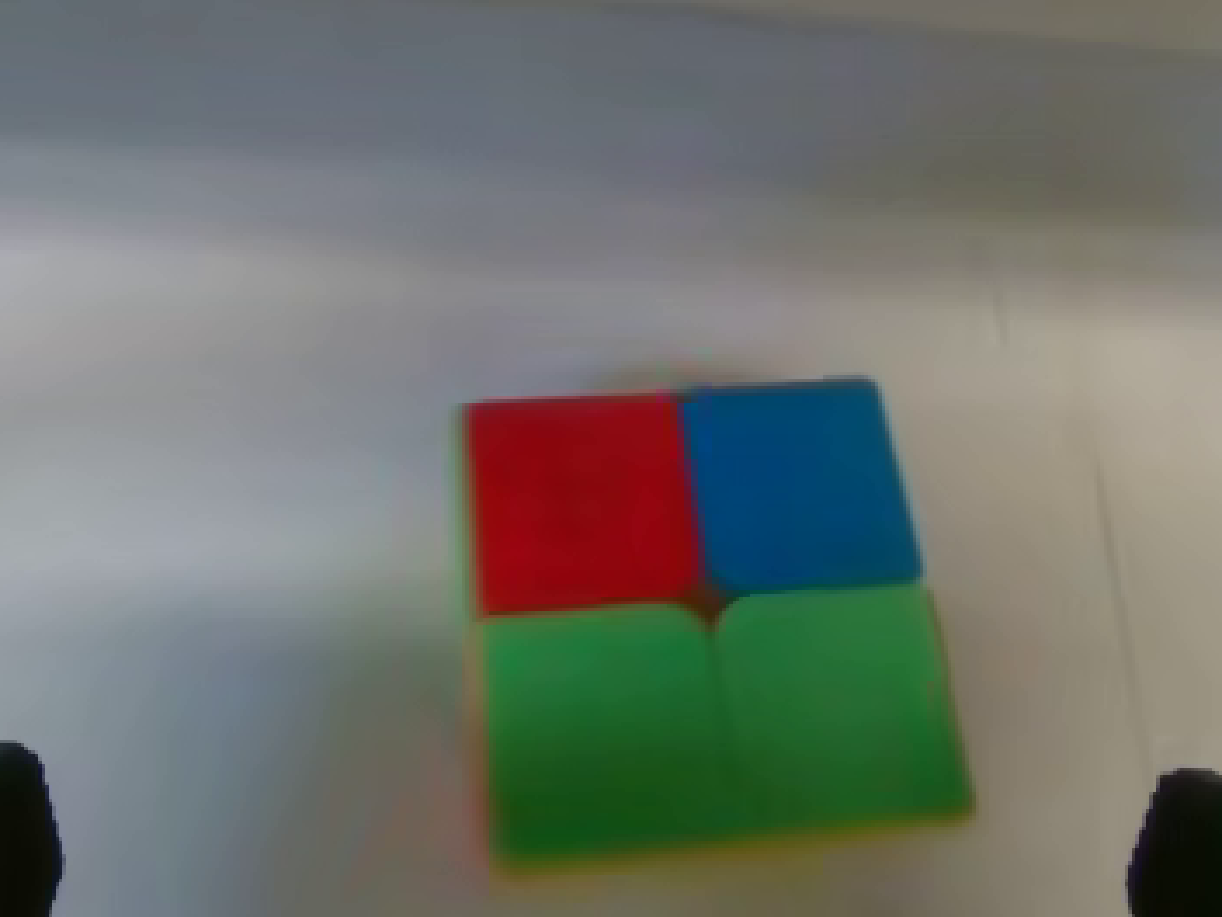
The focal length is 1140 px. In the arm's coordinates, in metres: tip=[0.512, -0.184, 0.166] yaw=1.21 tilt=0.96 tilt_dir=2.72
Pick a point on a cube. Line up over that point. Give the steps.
Cube: at (706, 620)
Where the gripper would land: (578, 809)
Error right in the picture ≈ 0.013 m
Error up in the picture ≈ 0.021 m
Picture right, in the arm's axes = (cos(yaw), sin(yaw)) = (cos(1.21), sin(1.21)) = (0.353, 0.936)
Picture up, in the arm's axes = (-sin(yaw), cos(yaw)) = (-0.936, 0.353)
Move = error right × picture right + error up × picture up = 0.013 × (0.353, 0.936) + 0.021 × (-0.936, 0.353) = (-0.015, 0.020) m
New position = tip + move = (0.512, -0.184) + (-0.015, 0.020) = (0.497, -0.164) m
Distance to move = √((-0.015)² + 0.020²) = 0.025 m
Lined up already (within 0.02 m)? 0.025 ≥ 0.02, so no
